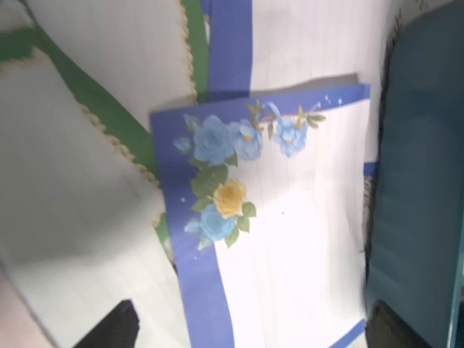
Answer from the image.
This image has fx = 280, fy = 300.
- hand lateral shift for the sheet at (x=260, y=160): Right 0.2 inches.
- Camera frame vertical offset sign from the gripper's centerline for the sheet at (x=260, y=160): Up.
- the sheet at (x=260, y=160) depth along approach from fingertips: 2.5 inches.
